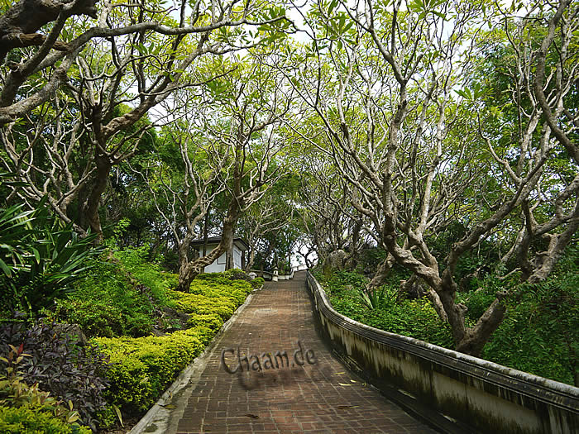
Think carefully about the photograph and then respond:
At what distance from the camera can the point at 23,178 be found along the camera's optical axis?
980 cm

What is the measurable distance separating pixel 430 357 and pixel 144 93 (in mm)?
5846

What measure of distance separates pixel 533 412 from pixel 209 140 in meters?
13.3

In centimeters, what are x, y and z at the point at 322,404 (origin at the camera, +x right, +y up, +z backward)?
(46, -265, -533)

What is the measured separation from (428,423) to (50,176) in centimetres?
982

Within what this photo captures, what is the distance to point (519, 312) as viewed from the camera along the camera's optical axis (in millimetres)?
4312

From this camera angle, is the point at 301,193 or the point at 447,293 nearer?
the point at 447,293

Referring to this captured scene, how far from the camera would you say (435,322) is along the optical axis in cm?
737

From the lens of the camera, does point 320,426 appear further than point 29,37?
Yes

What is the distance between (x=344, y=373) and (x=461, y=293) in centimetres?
695

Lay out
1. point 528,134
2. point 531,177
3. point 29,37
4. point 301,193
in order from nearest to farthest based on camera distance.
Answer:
point 29,37 → point 531,177 → point 528,134 → point 301,193

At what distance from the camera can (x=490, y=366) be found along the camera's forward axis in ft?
12.2

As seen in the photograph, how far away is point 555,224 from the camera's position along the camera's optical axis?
5.38 meters

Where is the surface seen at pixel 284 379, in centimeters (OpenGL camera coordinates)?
(-10, -286, -668)

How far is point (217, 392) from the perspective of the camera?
5898mm

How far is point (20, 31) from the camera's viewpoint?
3.41 meters

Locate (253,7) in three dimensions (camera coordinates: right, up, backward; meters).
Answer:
(-0.74, 4.33, -7.81)

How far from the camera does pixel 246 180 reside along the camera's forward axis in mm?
23266

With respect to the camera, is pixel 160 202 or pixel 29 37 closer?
pixel 29 37

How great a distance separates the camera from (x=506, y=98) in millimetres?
11180

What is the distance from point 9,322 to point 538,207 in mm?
13193

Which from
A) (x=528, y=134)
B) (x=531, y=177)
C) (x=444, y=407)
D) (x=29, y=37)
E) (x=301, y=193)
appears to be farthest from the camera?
(x=301, y=193)

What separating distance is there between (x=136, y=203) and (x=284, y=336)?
19.3 m
